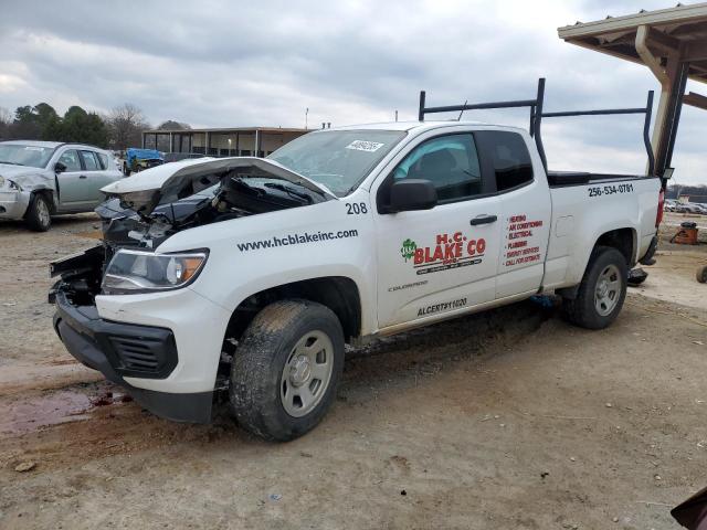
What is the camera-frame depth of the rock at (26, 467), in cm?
313.7
